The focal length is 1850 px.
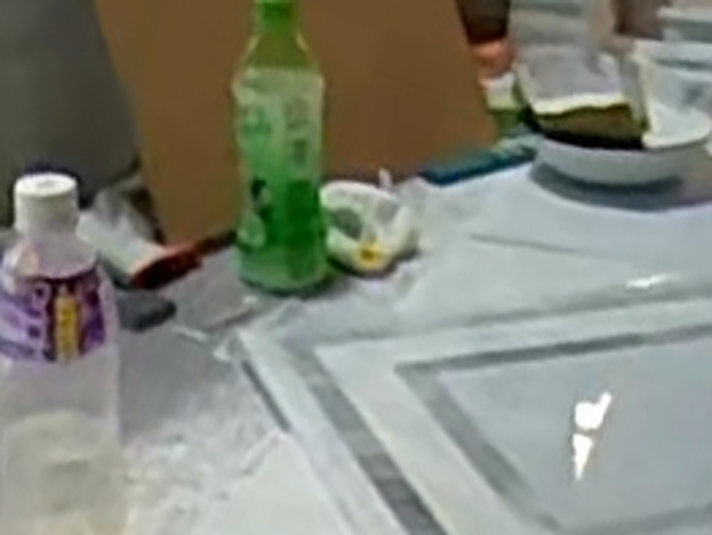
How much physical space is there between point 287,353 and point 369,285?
0.142m

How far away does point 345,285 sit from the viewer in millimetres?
1324

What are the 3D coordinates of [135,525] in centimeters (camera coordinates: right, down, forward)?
(-12.0, 13.9, 100.8)

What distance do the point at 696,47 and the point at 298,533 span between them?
75.4cm

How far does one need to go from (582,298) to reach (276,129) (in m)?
0.242

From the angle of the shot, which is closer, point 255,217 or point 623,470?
point 623,470

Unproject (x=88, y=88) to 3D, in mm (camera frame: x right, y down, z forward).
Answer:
(-221, -148, 1514)

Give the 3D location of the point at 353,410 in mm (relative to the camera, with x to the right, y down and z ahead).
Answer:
(-2, 84, 1096)

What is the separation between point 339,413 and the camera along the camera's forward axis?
1.101 metres

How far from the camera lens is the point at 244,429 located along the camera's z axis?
3.628 feet

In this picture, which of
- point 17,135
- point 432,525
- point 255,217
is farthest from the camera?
point 17,135

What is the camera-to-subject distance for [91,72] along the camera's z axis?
1.531 meters

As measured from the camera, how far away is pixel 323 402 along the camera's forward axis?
111.3 cm

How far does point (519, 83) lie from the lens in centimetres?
162.3

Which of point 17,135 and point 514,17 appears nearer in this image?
point 17,135

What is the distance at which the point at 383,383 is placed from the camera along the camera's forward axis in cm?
112.7

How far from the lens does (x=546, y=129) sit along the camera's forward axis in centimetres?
147.3

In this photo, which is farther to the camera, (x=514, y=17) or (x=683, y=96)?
(x=514, y=17)

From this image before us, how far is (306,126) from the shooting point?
51.26 inches

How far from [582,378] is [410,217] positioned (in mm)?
296

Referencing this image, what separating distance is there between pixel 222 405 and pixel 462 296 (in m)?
0.218

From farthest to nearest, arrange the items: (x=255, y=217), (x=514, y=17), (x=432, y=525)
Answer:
(x=514, y=17) > (x=255, y=217) > (x=432, y=525)

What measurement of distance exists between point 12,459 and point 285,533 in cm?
15.1
